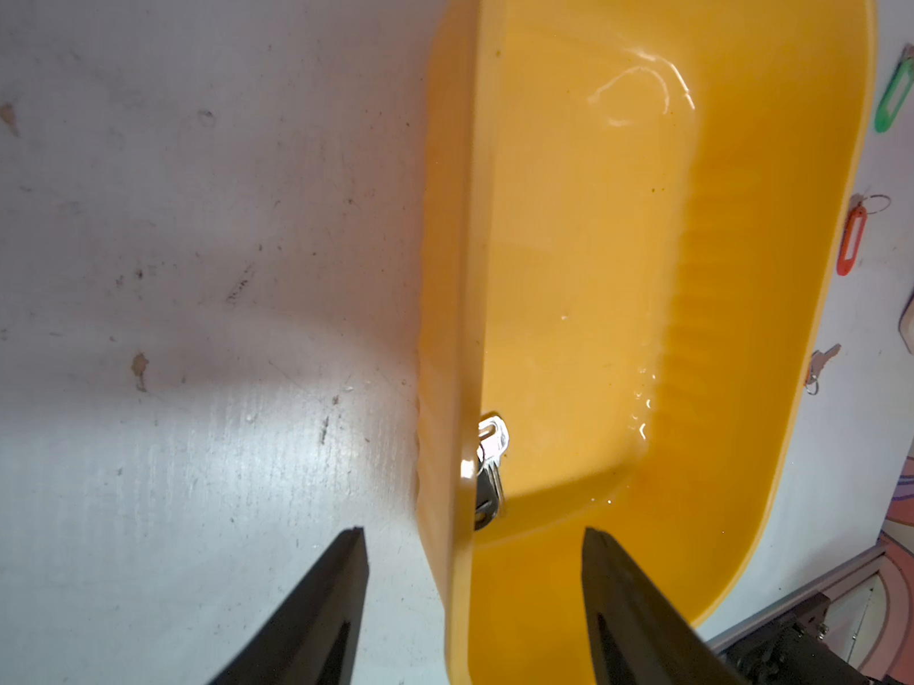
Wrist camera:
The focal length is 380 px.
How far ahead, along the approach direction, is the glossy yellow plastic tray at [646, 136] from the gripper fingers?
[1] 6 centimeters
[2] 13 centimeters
[2] 13 centimeters

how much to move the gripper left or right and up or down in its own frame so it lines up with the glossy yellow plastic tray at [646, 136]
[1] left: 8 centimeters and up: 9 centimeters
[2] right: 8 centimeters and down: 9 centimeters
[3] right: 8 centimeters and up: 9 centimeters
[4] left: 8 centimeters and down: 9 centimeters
[3] right: 8 centimeters and up: 9 centimeters

